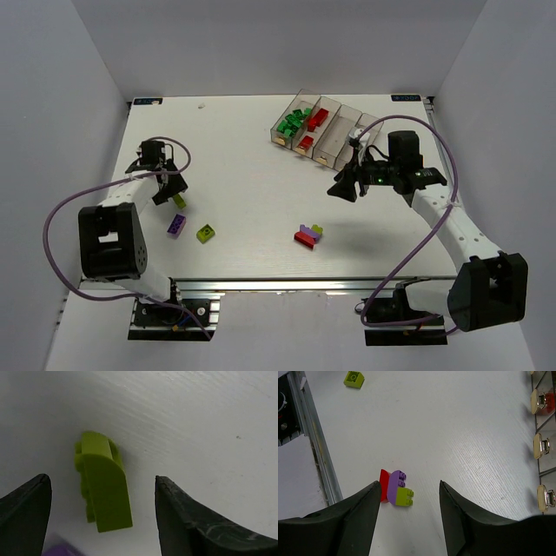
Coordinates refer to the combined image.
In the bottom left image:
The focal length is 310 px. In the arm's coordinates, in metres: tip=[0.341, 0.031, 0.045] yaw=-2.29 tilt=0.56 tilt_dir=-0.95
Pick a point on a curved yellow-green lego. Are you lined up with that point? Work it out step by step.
Curved yellow-green lego: at (103, 484)
Going straight down, the gripper lands at: (101, 480)
Gap right in the picture ≈ 0.001 m
Gap up in the picture ≈ -0.002 m
Picture right, in the arm's axes = (cos(yaw), sin(yaw)) = (cos(-2.29), sin(-2.29)) = (-0.659, -0.752)
Picture up, in the arm's axes = (-sin(yaw), cos(yaw)) = (0.752, -0.659)
Move = gap right × picture right + gap up × picture up = 0.001 × (-0.659, -0.752) + (-0.002) × (0.752, -0.659) = (-0.002, 0.001) m
Goal = tip + move = (0.341, 0.031) + (-0.002, 0.001) = (0.339, 0.032) m
Distance to move = √((-0.002)² + 0.001²) = 0.002 m
Lined up (within 0.02 m)? 0.002 < 0.02, so yes
